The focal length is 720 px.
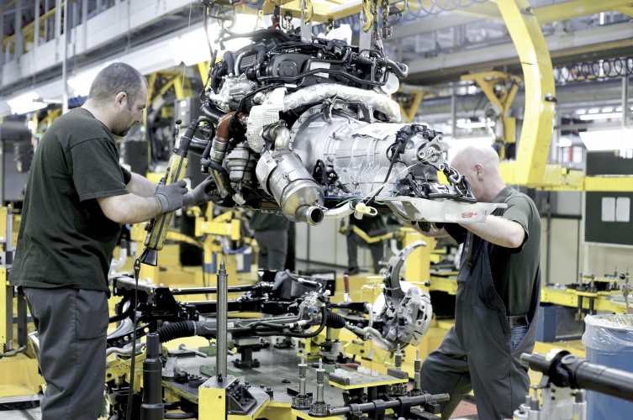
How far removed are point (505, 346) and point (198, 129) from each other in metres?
1.89

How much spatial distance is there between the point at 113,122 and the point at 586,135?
17.5 ft

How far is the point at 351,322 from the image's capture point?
4105 millimetres

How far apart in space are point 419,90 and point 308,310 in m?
8.57

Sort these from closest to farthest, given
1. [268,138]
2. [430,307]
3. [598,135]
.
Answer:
1. [268,138]
2. [430,307]
3. [598,135]

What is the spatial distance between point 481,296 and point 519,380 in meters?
0.43

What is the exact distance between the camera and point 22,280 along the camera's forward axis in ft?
9.51

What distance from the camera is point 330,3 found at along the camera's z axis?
4328 millimetres

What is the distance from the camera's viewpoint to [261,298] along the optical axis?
13.9 feet

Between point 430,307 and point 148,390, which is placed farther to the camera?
point 430,307

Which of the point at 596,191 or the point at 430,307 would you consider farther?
the point at 596,191

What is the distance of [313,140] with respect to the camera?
321 centimetres

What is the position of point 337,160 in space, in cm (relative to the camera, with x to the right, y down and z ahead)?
(9, -22, 312)

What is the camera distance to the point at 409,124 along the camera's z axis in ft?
9.77

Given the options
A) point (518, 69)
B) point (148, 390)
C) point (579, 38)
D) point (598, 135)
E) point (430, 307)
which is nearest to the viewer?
point (148, 390)

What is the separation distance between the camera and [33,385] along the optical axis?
5.36 meters

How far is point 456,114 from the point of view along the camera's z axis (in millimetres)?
12938

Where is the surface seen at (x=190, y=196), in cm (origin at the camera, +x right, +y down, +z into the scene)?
(-62, -6, 355)

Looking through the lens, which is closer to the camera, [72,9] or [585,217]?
[585,217]

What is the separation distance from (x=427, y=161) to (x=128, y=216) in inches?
47.3

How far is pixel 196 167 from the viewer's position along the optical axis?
6.35 m

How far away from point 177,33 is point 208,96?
3.15 m

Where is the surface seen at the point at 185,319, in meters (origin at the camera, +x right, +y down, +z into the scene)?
(-0.70, 0.59, 3.84)
